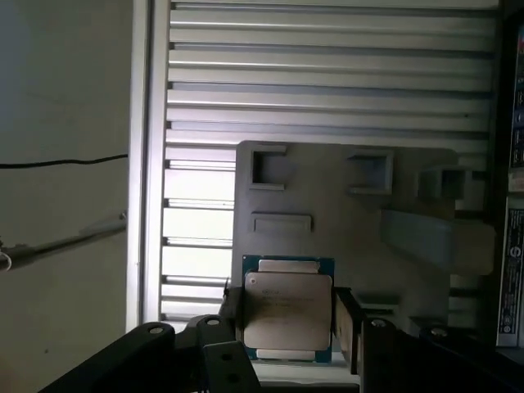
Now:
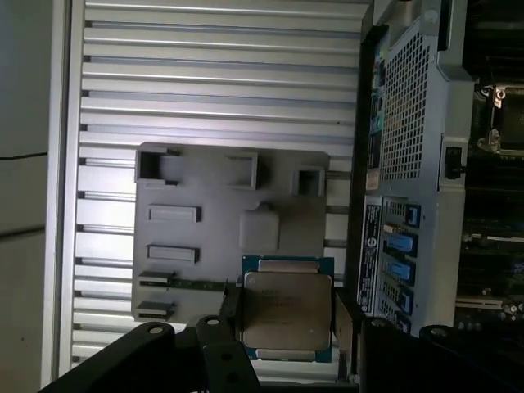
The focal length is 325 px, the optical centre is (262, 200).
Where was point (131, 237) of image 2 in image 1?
[228, 251]
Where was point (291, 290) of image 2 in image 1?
moved
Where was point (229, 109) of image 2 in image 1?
[342, 101]
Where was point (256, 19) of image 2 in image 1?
out of view
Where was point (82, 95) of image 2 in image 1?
[168, 87]
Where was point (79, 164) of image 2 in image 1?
[165, 167]
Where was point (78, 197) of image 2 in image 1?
[163, 206]
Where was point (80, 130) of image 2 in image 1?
[166, 128]
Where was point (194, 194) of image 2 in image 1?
[305, 200]
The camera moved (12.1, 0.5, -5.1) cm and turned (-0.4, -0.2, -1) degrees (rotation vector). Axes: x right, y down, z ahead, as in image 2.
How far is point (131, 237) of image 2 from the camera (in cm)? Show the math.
Match in image 1: (228, 251)
Lens distortion: small
Corrected for the turn = (228, 251) rotated by (0.4, 0.2, 1) degrees = (228, 248)
Parallax in x = 228 − 131 = 97 px
Pixels from centre = 228 − 262 = -34 px
Depth = (focal length × move right − pixels from centre × move ahead) / parallax = (325 × 12.1 − (-34) × (-5.1)) / 97 = (3932.5 − 173.4) / 97 = 3759.1 / 97 = 38.8 cm
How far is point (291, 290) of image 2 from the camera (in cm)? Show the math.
Match in image 1: it moved, so can't triangulate
Depth ≈ 15.7 cm
